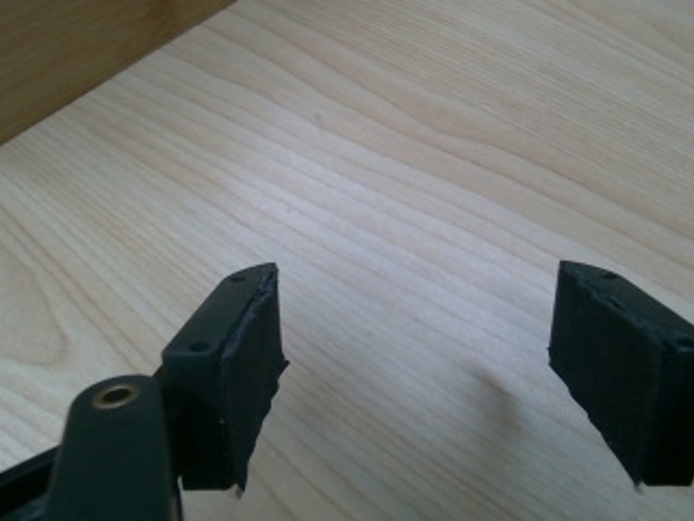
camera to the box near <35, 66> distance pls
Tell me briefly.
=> 14.7 cm, roughly.
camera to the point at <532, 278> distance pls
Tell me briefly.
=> 13.0 cm, roughly.
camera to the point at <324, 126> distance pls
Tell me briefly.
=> 15.9 cm, roughly.
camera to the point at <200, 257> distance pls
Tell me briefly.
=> 13.3 cm, roughly.
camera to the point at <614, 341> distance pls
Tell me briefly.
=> 7.3 cm, roughly.
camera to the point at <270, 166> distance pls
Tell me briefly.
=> 15.0 cm, roughly.
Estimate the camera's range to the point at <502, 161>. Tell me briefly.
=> 15.2 cm, roughly.
